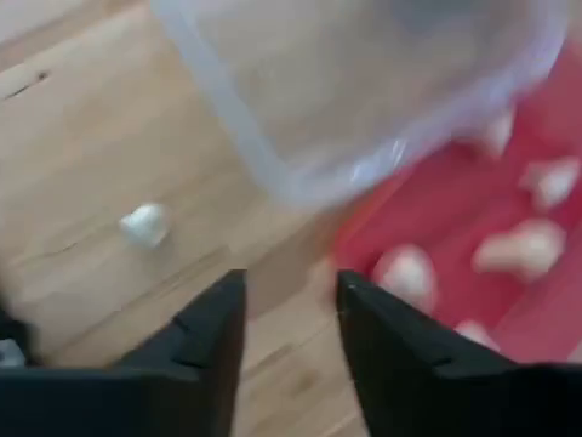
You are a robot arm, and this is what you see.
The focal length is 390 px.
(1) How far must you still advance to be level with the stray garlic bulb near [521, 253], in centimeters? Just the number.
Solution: 21.7
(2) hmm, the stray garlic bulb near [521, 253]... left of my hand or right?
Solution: right
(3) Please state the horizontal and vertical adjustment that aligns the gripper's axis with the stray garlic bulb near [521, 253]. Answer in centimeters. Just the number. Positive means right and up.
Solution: 22.0, -8.7
